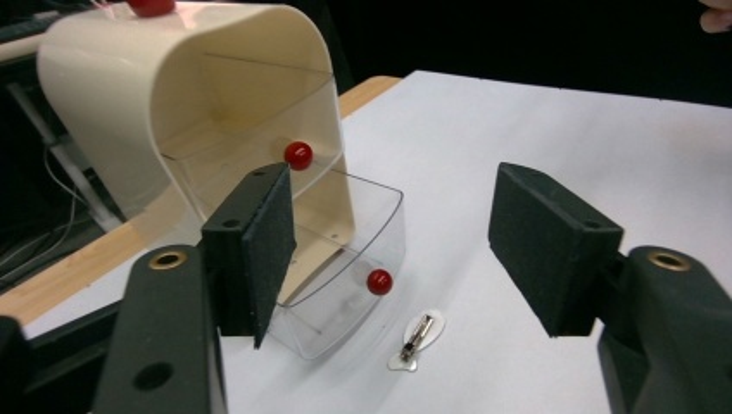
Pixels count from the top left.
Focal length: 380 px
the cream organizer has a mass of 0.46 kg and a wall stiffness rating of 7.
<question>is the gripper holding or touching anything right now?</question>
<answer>no, its fingers are open with nothing between them.</answer>
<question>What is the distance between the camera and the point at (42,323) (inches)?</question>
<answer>12.8 inches</answer>
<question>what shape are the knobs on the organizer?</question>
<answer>round, like little balls</answer>
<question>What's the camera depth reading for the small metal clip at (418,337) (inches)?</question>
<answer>10.5 inches</answer>
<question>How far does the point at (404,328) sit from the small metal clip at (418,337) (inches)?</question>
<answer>0.6 inches</answer>
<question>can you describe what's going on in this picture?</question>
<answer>a cream-colored mini organizer with clear drawers and red knobs sits at the left of a white surface, with the lower drawer pulled out. a small white clip with a metal part lies on the surface near it. two dark gripper fingers are spread open in the foreground.</answer>
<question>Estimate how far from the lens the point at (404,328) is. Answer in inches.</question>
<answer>11.0 inches</answer>
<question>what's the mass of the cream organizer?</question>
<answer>the cream organizer's mass is 0.46 kg.</answer>
